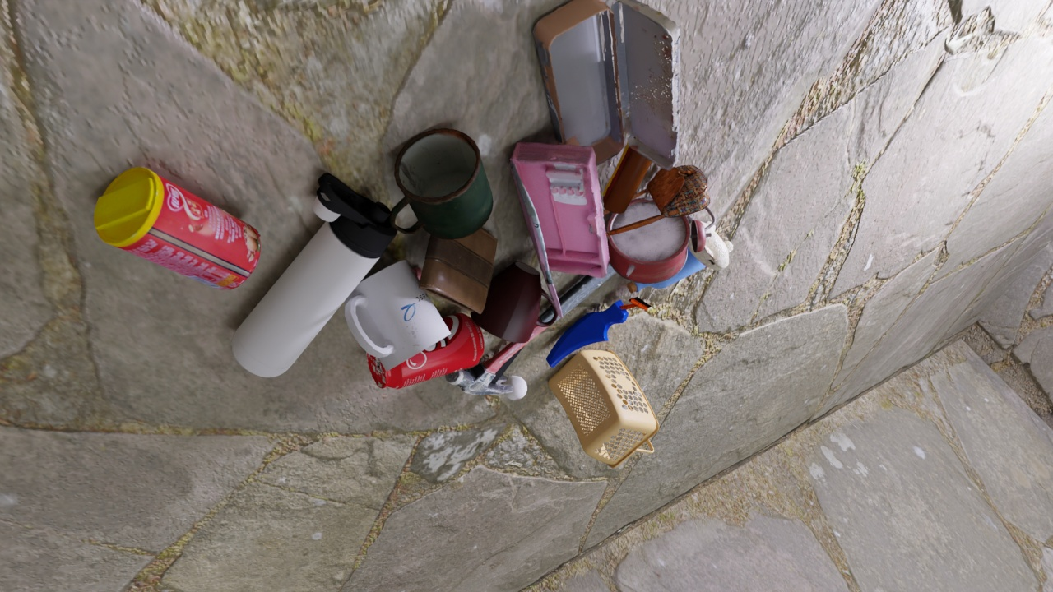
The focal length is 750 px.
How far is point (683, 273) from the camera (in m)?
1.166
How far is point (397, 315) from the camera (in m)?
0.786
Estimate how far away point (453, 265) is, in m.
0.854
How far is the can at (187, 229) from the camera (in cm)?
64.3
